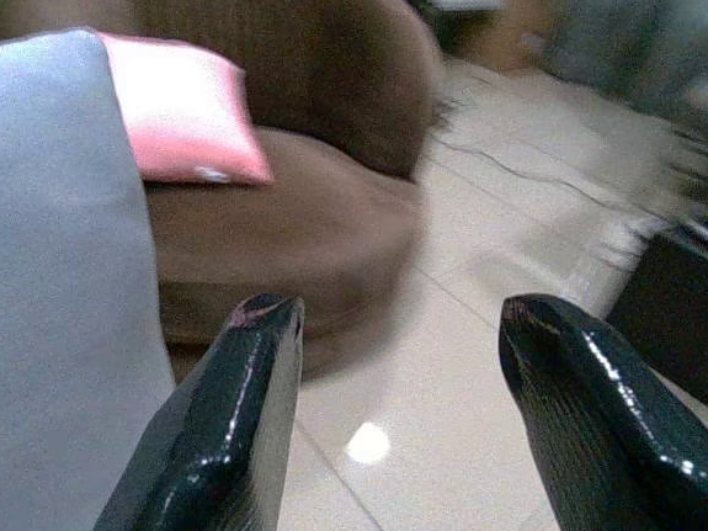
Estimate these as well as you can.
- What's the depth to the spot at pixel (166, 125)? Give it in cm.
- ~74.5 centimetres.
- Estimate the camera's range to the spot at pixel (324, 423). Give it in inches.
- ~36.1 inches.
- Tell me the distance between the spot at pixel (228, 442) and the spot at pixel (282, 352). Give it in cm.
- ~2.0 centimetres.
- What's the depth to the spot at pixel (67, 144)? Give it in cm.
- ~24.2 centimetres.
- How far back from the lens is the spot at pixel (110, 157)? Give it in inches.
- ~10.3 inches.
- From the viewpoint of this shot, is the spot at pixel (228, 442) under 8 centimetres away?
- Yes.
